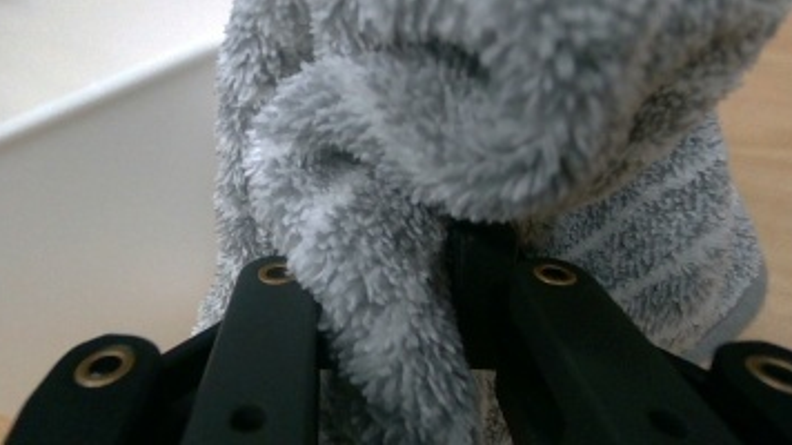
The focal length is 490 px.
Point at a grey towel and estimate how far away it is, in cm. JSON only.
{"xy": [492, 78], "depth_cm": 6.7}
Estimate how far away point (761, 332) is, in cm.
15.9
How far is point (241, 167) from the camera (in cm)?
9.0
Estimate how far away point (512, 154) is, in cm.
6.8
